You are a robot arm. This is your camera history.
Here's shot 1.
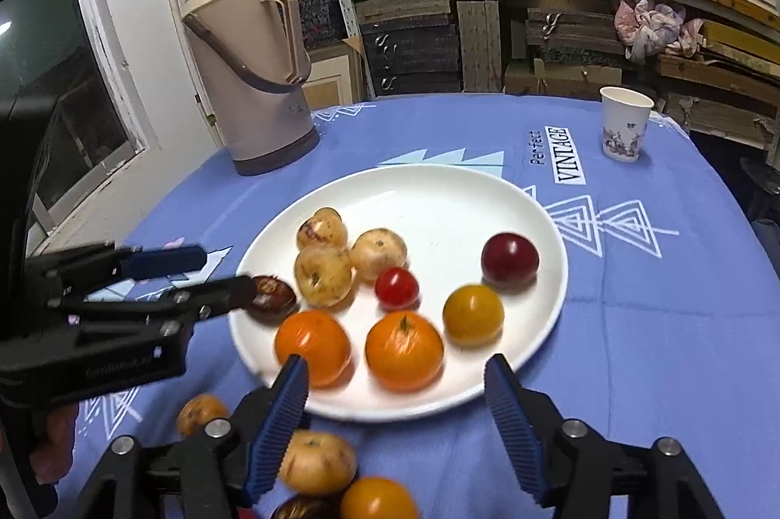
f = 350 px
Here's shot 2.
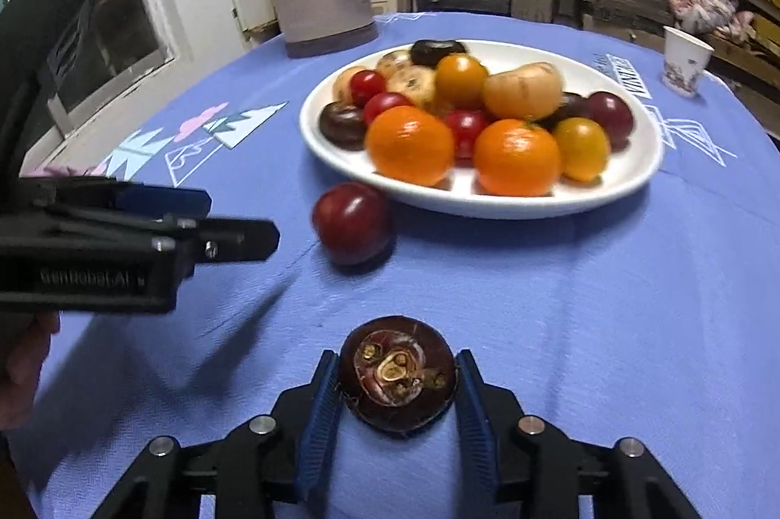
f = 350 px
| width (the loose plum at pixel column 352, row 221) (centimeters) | 3.6 |
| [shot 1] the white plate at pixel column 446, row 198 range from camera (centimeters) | 32.4 |
